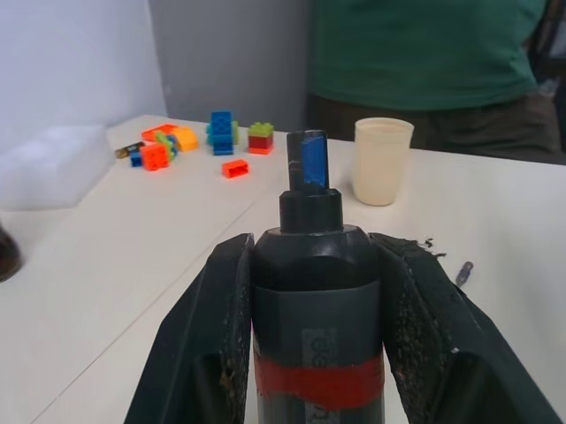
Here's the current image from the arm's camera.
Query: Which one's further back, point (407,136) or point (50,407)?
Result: Point (407,136)
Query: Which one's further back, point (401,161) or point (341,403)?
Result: Point (401,161)
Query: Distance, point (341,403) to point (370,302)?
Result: 2.5 centimeters
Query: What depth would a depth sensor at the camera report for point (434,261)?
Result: 7.6 centimeters
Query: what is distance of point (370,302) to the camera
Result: 8.1 centimeters
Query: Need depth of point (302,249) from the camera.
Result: 8.0 centimeters
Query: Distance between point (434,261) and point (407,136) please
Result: 32.0 centimeters
